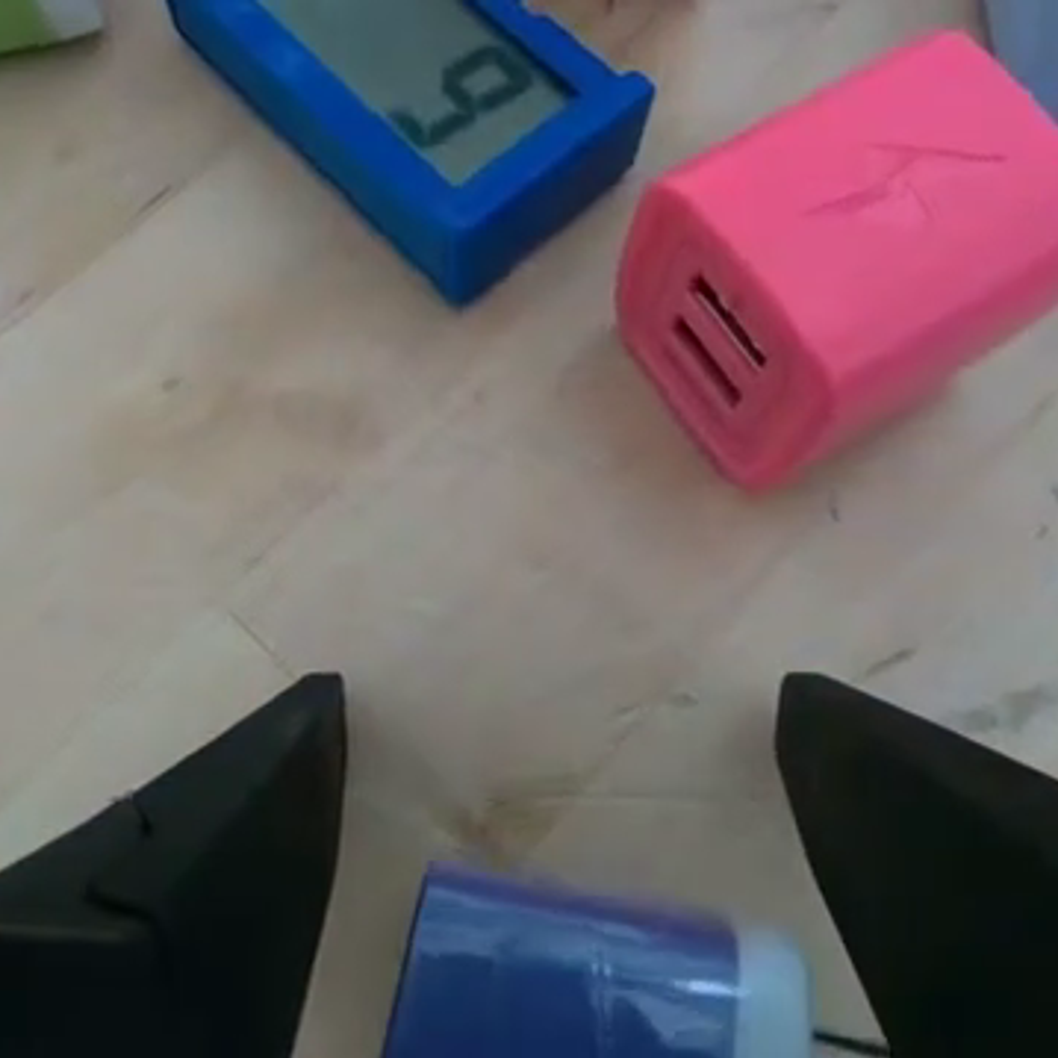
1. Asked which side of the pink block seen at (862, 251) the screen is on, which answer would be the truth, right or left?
left
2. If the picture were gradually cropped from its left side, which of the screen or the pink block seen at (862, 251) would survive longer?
the pink block
